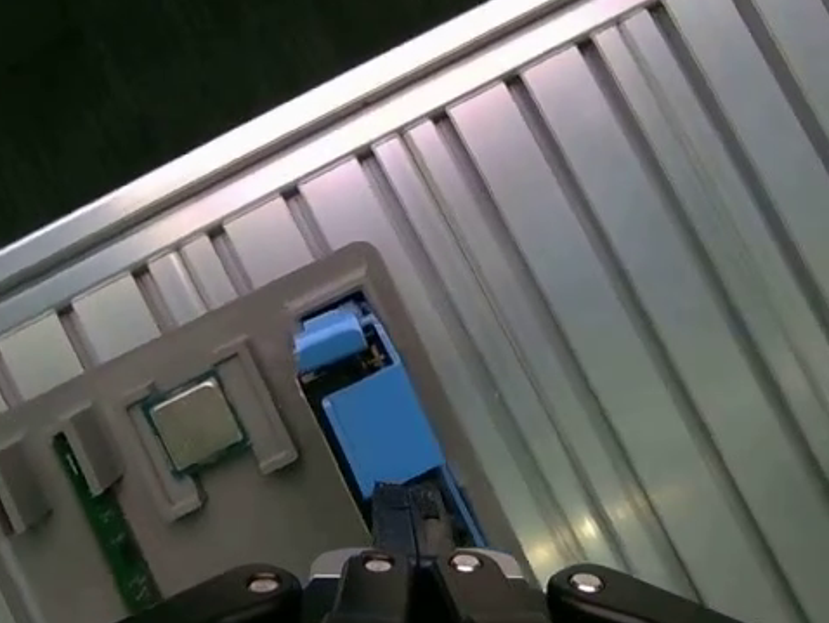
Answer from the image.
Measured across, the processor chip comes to 1.3 in.
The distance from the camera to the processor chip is 11.7 in.
